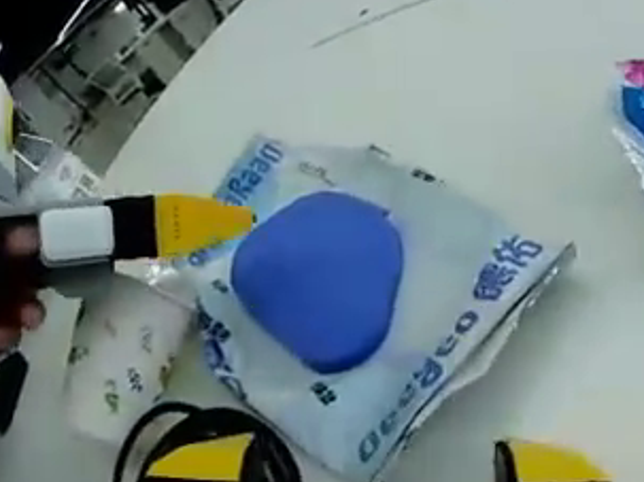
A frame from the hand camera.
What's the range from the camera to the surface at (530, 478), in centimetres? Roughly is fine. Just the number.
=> 8
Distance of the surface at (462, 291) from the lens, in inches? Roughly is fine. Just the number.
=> 6
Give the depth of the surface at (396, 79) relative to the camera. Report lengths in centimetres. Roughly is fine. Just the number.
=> 28
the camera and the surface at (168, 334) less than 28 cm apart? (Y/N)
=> Y
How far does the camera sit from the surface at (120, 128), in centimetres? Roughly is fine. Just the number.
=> 475
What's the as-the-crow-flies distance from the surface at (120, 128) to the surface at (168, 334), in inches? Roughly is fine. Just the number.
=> 207
